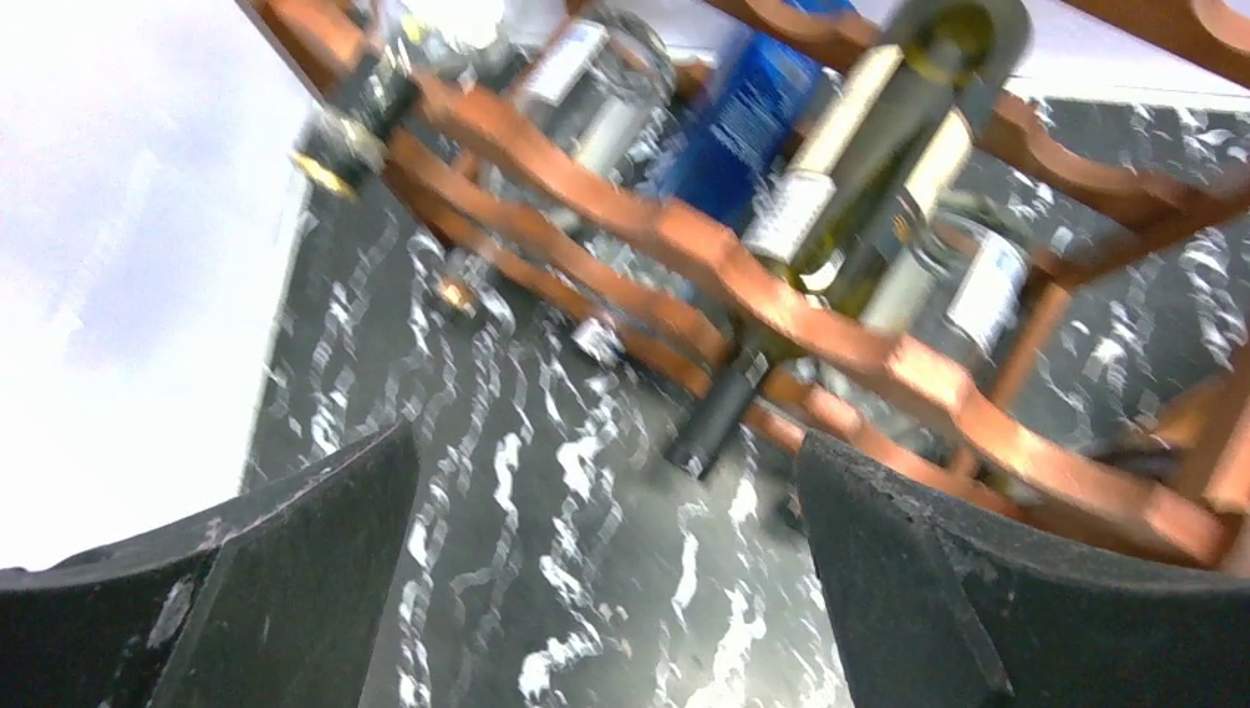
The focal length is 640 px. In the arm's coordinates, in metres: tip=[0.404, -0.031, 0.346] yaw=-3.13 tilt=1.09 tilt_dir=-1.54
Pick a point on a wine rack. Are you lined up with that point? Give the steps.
Wine rack: at (1174, 522)
Spot straight below the gripper: (621, 480)
Error right in the picture ≈ 0.183 m
Error up in the picture ≈ -0.022 m
Picture right, in the arm's axes = (cos(yaw), sin(yaw)) = (cos(-3.13), sin(-3.13)) = (-1.000, -0.012)
Picture up, in the arm's axes = (-sin(yaw), cos(yaw)) = (0.012, -1.000)
Move = error right * picture right + error up * picture up = 0.183 * (-1.000, -0.012) + (-0.022) * (0.012, -1.000) = (-0.183, 0.020) m
Target = tip + move = (0.404, -0.031) + (-0.183, 0.020) = (0.221, -0.011) m
Length of the move = sqrt((-0.183)^2 + 0.020^2) = 0.184 m
Lined up (within 0.02 m)? 0.184 >= 0.02, so no
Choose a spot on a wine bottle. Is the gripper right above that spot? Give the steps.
Wine bottle: at (883, 155)
Spot straight below the gripper: (621, 480)
Error right in the picture ≈ 0.131 m
Error up in the picture ≈ 0.150 m
Picture right, in the arm's axes = (cos(yaw), sin(yaw)) = (cos(-3.13), sin(-3.13)) = (-1.000, -0.012)
Picture up, in the arm's axes = (-sin(yaw), cos(yaw)) = (0.012, -1.000)
Move = error right * picture right + error up * picture up = 0.131 * (-1.000, -0.012) + 0.150 * (0.012, -1.000) = (-0.129, -0.152) m
Target = tip + move = (0.404, -0.031) + (-0.129, -0.152) = (0.275, -0.183) m
Length of the move = sqrt((-0.129)^2 + (-0.152)^2) = 0.199 m
Lined up (within 0.02 m)? 0.199 >= 0.02, so no
